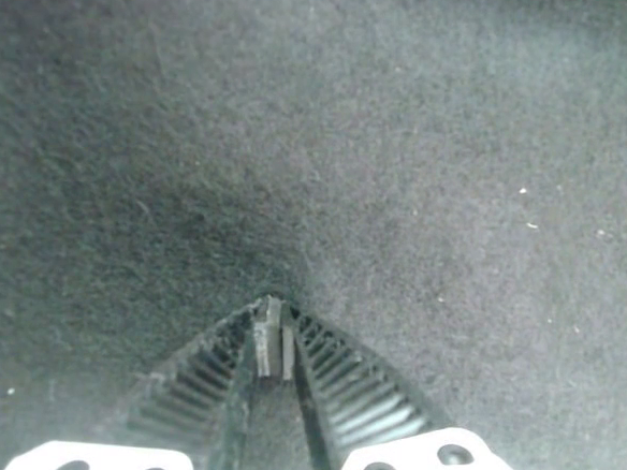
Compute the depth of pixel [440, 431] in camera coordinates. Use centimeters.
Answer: About 8.0 cm.
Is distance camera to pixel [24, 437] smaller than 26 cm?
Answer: Yes.
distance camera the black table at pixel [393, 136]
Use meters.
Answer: About 0.142 m.
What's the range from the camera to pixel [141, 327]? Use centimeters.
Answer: About 13.1 cm.
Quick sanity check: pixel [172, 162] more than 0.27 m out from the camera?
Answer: No.
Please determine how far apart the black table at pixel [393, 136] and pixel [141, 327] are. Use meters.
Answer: About 0.089 m.
